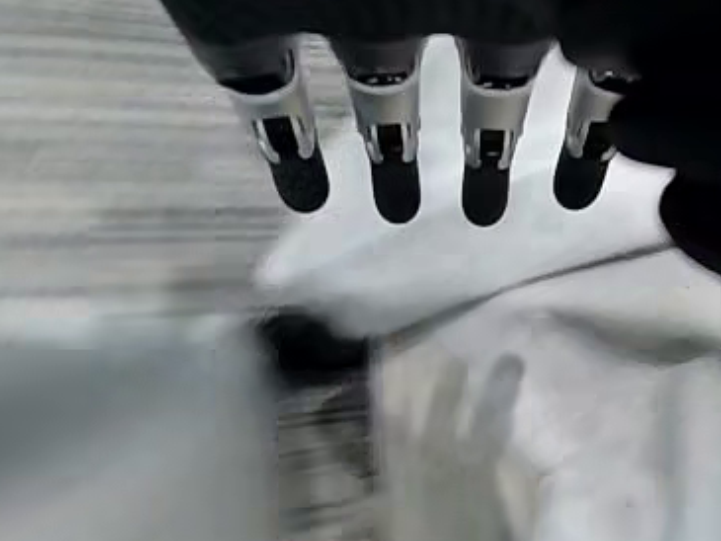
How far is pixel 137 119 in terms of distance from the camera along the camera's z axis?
26.78 inches

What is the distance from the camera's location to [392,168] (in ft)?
0.614

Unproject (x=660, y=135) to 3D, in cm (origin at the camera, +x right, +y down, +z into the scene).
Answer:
(3.1, -1.4, 6.3)

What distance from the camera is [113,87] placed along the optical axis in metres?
0.684

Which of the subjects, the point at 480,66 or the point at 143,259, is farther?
the point at 143,259

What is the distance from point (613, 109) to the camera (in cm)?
7.2

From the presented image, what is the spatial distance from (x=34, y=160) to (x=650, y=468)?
623 millimetres

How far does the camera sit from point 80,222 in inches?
25.76

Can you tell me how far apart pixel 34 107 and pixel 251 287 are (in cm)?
25.0

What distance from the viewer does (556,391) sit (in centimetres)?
26.1

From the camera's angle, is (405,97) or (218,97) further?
(218,97)

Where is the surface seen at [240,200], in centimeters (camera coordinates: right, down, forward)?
(-11.7, -6.8, 67.7)

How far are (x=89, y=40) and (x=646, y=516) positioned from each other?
0.671 metres

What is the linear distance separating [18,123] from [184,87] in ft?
0.487

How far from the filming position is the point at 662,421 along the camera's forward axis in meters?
0.225

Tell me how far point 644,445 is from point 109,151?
0.591 metres

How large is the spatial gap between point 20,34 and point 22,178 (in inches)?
5.42

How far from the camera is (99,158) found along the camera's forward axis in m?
0.669

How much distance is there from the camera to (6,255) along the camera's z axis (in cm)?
64.1

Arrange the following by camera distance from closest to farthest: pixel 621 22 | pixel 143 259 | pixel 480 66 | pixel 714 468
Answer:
1. pixel 621 22
2. pixel 480 66
3. pixel 714 468
4. pixel 143 259

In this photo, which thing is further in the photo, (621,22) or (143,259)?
(143,259)

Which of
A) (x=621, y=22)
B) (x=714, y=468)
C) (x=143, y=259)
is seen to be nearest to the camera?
(x=621, y=22)

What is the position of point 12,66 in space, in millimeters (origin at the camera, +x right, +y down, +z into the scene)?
(-312, -183, 677)
